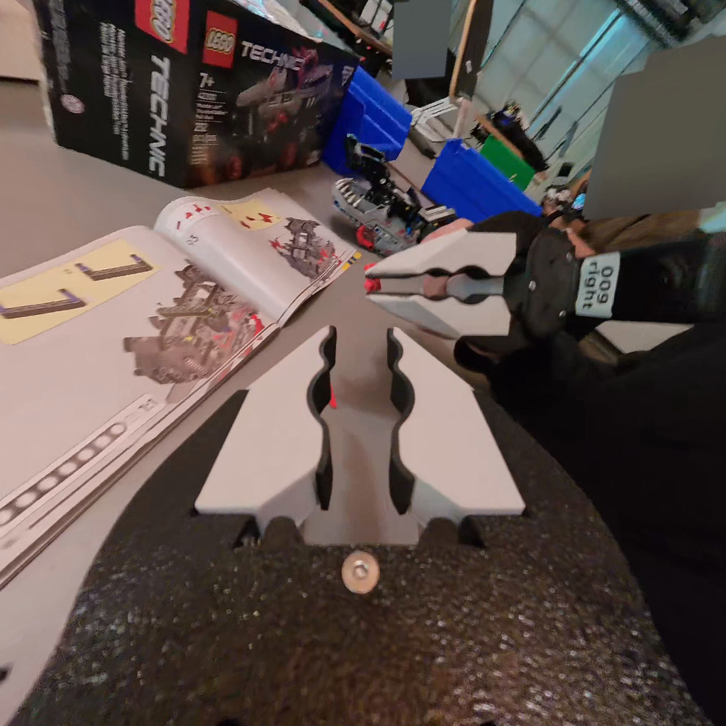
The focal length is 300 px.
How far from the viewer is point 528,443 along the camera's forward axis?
79 millimetres

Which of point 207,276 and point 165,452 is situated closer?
point 165,452

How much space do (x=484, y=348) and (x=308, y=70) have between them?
356 millimetres

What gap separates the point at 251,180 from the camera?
365mm

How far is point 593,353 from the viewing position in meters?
3.16

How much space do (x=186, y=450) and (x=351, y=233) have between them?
1.296ft

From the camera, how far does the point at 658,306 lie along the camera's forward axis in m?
0.17

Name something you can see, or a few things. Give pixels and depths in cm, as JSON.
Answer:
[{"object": "open instruction booklet", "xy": [137, 314], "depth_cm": 19.8}, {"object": "black set box", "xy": [177, 98], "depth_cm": 24.0}, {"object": "red connector", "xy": [371, 281], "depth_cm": 17.0}]

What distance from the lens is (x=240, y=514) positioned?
0.06 m

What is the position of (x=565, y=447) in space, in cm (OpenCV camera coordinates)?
(17.6, 7.3, 26.6)

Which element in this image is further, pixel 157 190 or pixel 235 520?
pixel 157 190

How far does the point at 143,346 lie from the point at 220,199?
20.2 cm

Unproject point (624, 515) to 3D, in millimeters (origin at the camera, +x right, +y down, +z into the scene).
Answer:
(164, 96, 191)

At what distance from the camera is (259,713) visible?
0.122 ft

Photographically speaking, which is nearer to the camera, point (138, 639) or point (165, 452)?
point (138, 639)

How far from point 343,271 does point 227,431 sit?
301 millimetres

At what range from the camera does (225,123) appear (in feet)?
0.93

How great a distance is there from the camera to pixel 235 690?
3.9cm
